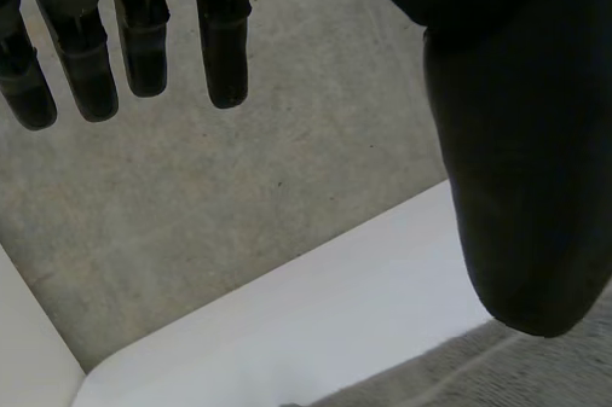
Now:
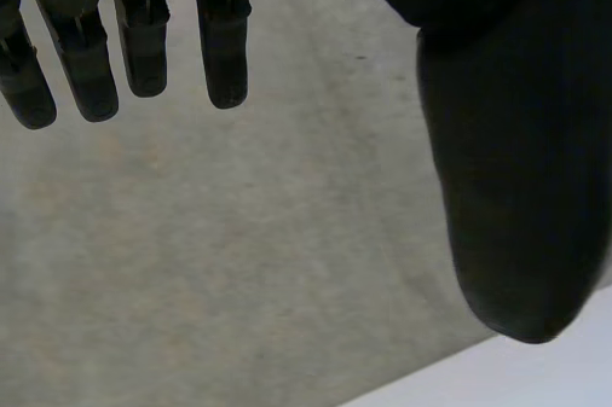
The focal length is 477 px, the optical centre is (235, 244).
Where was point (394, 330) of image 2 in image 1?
[414, 146]
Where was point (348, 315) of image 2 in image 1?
[367, 135]
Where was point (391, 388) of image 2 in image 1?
[411, 202]
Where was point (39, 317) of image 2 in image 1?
[54, 164]
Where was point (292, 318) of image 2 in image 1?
[309, 142]
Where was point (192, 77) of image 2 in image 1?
out of view
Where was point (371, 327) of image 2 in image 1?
[390, 145]
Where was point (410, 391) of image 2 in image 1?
[431, 202]
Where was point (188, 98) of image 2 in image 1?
out of view
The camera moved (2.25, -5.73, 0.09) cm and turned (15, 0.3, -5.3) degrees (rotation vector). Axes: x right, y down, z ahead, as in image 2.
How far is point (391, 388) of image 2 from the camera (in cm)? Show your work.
Match in image 1: (411, 202)
Lens distortion: small
Corrected for the turn = (411, 202) rotated by (-15, -0.3, 5.3) degrees = (408, 344)
Parallax in y = 344 - 388 = -44 px
Pixels from centre = 344 - 244 = 100 px
Depth = (focal length · move down - pixels from centre · move ahead) / parallax = (477 · (-5.73) - 100 · 0.09) / (-44) = (-2733.21 - 9) / (-44) = -2742.21 / (-44) = 62.3 cm
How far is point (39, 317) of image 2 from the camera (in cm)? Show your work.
Match in image 1: (54, 164)
Lens distortion: small
Corrected for the turn = (54, 164) rotated by (-15, -0.3, 5.3) degrees = (56, 273)
Parallax in y = 273 - 317 = -44 px
Pixels from centre = 273 - 244 = 29 px
Depth = (focal length · move down - pixels from centre · move ahead) / parallax = (477 · (-5.73) - 29 · 0.09) / (-44) = (-2733.21 - 2.61) / (-44) = -2735.82 / (-44) = 62.2 cm
